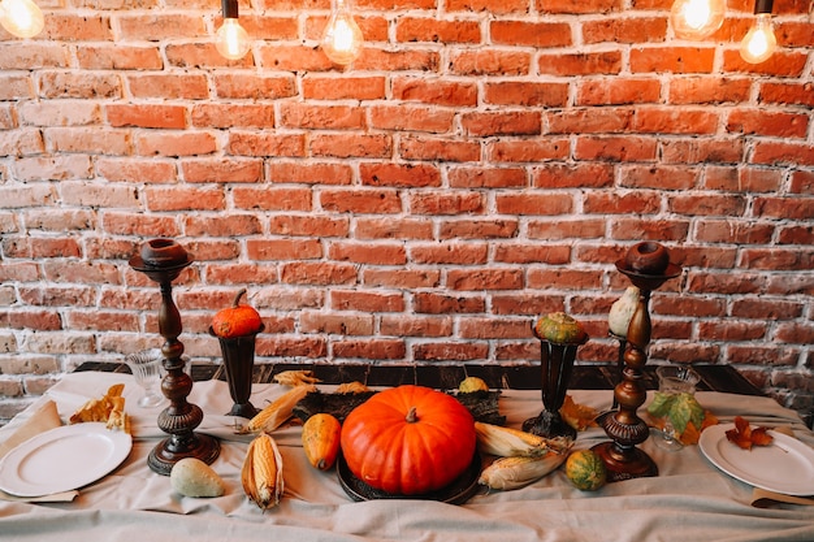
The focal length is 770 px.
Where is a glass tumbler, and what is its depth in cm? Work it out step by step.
Pixel: (147, 374)
Endpoints: (143, 350), (152, 406)
Size in the image = √((152 - 143)² + (406 - 350)²) = 57 px
True size ≈ 14.1 cm
Distance from the camera = focal length × true size / size in the image = 770 × 14.1 / 57 = 190.5 cm
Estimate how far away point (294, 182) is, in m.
2.106
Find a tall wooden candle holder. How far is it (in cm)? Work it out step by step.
Pixel: (172, 348)
Endpoints: (159, 239), (182, 458)
Size in the image = √((182 - 159)² + (458 - 239)²) = 220 px
True size ≈ 47.3 cm
Distance from the camera = focal length × true size / size in the image = 770 × 47.3 / 220 = 165.6 cm
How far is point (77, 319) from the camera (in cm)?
226.2
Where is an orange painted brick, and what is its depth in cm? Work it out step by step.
Pixel: (411, 118)
Endpoints: (368, 115), (454, 120)
Size in the image = √((454 - 368)² + (120 - 115)²) = 86 px
True size ≈ 22.9 cm
Distance from the camera = focal length × true size / size in the image = 770 × 22.9 / 86 = 205.0 cm
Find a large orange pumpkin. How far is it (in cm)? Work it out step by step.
Pixel: (408, 439)
Endpoints: (342, 445), (475, 436)
Size in the image = √((475 - 342)² + (445 - 436)²) = 133 px
True size ≈ 27.2 cm
Distance from the camera = focal length × true size / size in the image = 770 × 27.2 / 133 = 157.5 cm
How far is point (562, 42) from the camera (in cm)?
198.2
